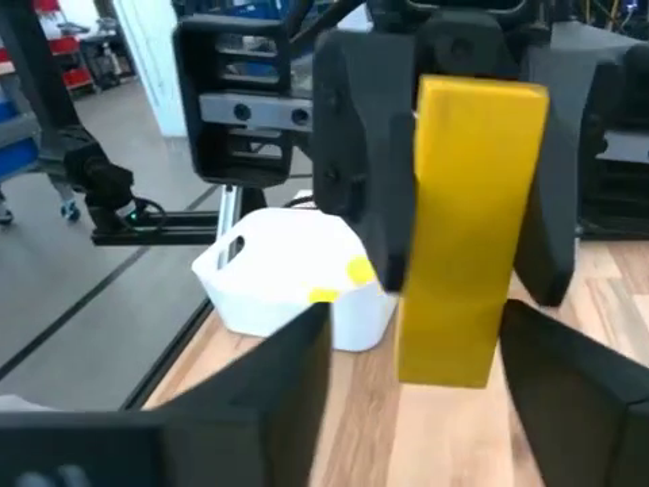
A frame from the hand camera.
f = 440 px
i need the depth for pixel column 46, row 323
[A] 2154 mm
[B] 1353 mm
A
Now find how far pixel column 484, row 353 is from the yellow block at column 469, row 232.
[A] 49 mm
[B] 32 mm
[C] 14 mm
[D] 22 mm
B
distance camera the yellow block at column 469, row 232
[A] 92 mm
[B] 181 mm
A
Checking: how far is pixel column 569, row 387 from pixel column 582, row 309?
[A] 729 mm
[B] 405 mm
B
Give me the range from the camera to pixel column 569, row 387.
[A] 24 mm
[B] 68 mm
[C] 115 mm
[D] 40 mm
B
